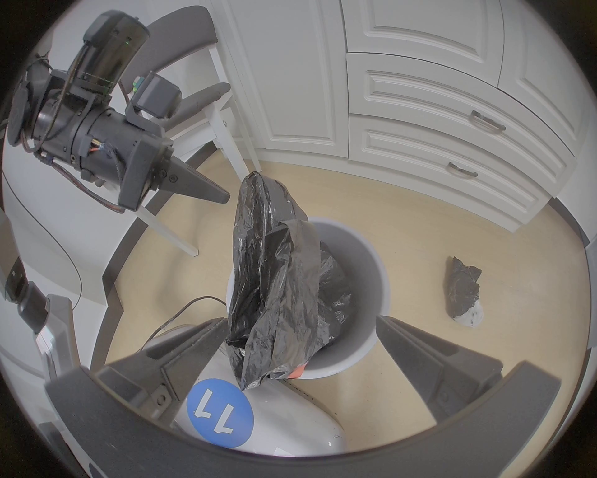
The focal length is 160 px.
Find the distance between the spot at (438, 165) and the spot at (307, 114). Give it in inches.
18.8 in
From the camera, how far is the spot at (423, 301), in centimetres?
35.6 cm
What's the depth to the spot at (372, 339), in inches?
6.3 in
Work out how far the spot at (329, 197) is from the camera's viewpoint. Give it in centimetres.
59.7 cm
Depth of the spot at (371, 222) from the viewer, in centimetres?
51.0 cm
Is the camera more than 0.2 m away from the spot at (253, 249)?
no
